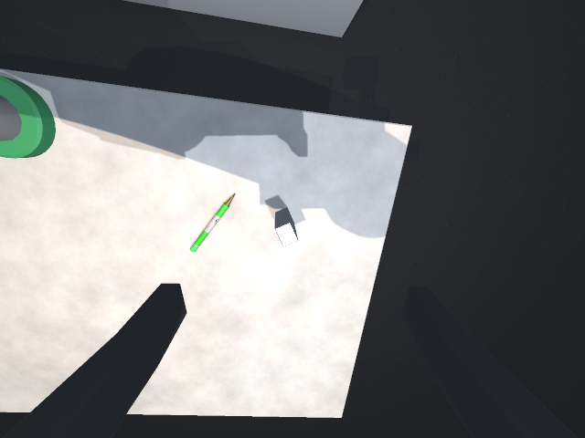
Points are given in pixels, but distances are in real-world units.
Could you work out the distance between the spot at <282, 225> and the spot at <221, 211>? Roughly 10.5 centimeters
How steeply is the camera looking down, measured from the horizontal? Roughly 73°
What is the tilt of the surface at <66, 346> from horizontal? Roughly 0°
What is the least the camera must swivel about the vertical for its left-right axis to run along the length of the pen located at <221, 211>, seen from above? Roughly 51°
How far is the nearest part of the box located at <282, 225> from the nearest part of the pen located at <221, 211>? Roughly 6.0 centimeters
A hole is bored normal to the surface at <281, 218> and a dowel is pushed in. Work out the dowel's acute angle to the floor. Roughly 0°
